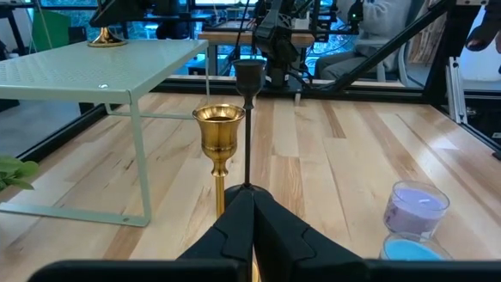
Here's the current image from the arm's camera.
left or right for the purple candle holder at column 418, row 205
Right
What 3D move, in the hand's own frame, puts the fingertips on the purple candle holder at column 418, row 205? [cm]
19.0 cm right, 9.1 cm down, 16.0 cm forward
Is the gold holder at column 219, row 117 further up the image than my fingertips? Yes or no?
Yes
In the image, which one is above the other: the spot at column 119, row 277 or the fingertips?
The fingertips
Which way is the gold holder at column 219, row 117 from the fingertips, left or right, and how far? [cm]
1.6 cm left
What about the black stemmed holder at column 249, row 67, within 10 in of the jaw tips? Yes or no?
Yes
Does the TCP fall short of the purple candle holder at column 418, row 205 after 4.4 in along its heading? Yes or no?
Yes
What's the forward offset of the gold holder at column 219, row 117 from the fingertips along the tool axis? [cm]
8.4 cm
